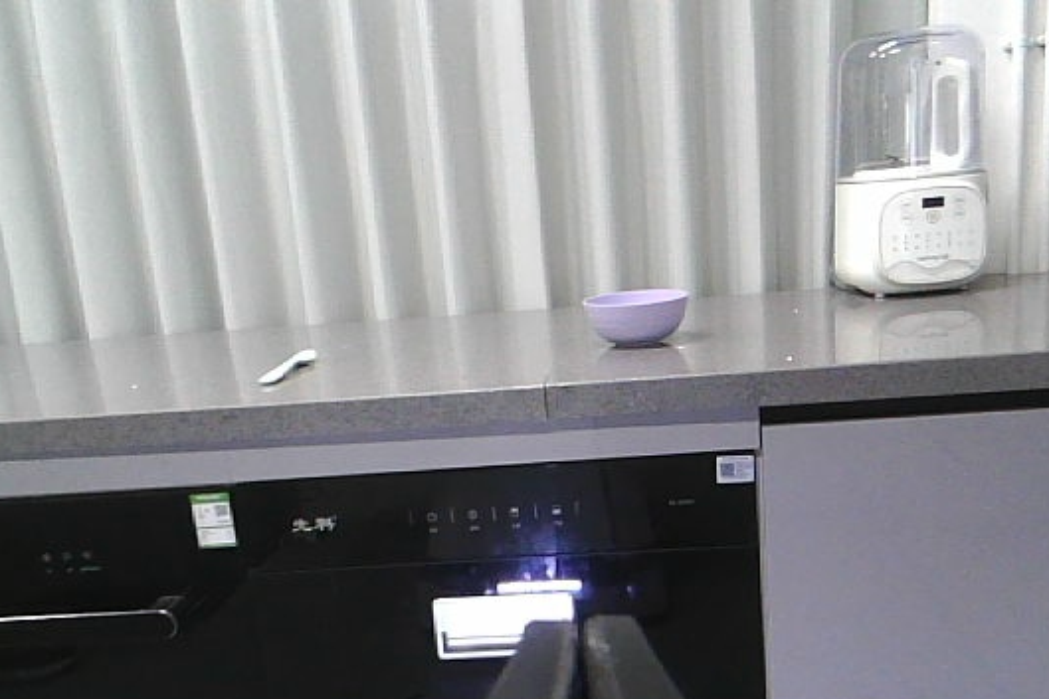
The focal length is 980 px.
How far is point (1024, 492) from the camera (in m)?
1.045
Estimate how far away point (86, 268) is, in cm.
170.4
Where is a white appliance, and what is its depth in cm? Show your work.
Pixel: (911, 187)
Edges: (838, 160), (980, 160)
Apparent span = 980 - 838 = 142 px
True span: about 21.4 cm
Depth = focal length * true span / apparent span = 980 * 21.4 / 142 = 147.7 cm
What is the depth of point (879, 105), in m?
1.458
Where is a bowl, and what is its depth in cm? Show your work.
Pixel: (630, 317)
Edges: (590, 317), (681, 317)
Apparent span = 681 - 590 = 91 px
True span: about 11.9 cm
Depth = focal length * true span / apparent span = 980 * 11.9 / 91 = 128.2 cm
